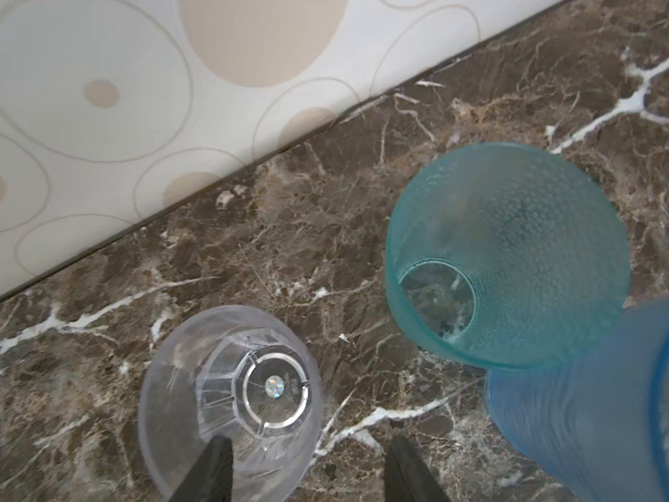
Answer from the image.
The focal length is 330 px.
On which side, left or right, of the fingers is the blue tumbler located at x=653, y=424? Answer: Right, I think.
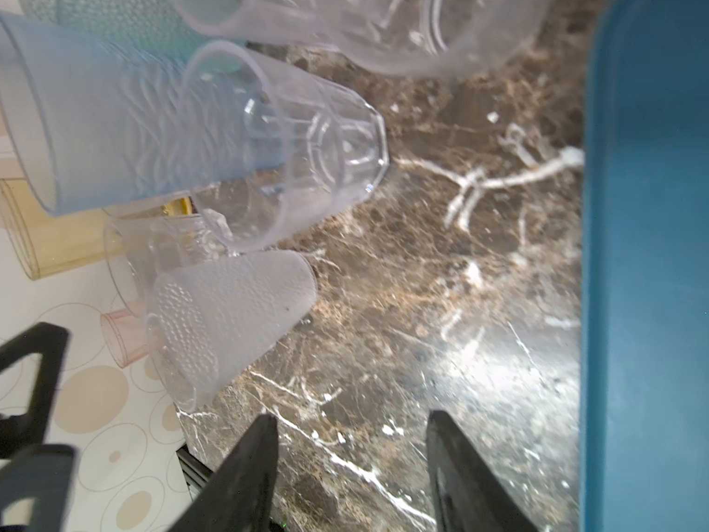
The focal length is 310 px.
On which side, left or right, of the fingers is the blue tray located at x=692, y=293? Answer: Right, I think.
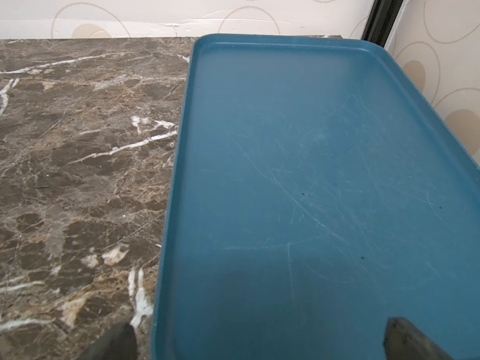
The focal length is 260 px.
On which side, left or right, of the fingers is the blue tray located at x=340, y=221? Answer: Right, I think.
